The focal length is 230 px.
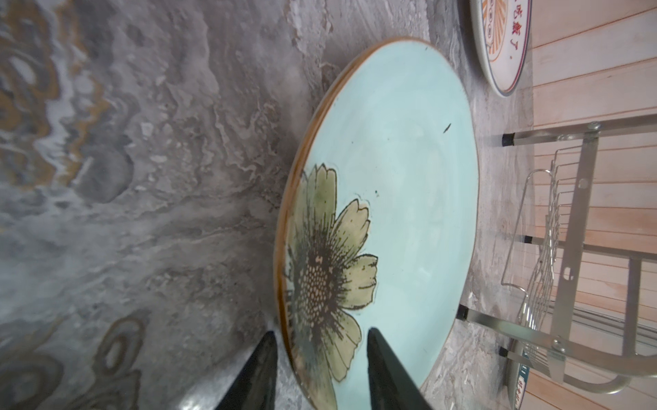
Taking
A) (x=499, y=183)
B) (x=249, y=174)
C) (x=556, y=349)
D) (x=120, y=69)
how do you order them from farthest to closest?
(x=499, y=183), (x=556, y=349), (x=249, y=174), (x=120, y=69)

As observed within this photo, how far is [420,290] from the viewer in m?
0.173

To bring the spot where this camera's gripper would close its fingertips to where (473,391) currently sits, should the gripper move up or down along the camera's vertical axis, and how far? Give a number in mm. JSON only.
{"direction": "down", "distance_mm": 201}

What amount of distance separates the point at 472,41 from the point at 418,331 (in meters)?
0.247

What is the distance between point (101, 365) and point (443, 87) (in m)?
0.195

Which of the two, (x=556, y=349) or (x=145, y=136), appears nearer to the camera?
(x=145, y=136)

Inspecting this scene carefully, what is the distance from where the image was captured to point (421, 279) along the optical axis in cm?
17.2

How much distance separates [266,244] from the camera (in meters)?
0.097

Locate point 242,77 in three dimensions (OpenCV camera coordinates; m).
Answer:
(-0.029, -0.046, 0.084)

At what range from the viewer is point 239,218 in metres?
0.088

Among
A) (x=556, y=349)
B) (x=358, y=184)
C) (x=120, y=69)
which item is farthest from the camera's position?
(x=556, y=349)

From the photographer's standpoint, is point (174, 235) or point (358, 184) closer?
point (174, 235)

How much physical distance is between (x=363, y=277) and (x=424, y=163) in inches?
3.33

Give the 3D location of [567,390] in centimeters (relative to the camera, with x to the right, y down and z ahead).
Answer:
(69.0, 46.8, 64.4)

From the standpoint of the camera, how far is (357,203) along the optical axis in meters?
0.120

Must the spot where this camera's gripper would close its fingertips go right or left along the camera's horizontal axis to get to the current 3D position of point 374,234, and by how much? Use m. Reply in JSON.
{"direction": "right", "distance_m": 0.031}

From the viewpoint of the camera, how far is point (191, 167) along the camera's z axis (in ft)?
0.252

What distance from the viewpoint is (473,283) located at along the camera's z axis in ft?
0.957

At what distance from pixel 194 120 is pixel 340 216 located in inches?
2.74

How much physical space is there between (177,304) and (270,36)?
0.323 feet

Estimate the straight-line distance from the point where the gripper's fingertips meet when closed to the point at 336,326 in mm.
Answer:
24

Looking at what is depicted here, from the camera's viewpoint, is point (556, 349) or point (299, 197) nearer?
point (299, 197)

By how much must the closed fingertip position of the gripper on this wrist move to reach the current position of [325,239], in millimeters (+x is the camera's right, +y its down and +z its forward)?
(2, -39, 12)

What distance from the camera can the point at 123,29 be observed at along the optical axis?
0.063m

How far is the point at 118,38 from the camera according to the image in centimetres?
6.3

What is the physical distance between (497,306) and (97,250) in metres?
0.512

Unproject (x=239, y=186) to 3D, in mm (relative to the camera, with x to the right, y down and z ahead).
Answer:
(-31, -9, 87)
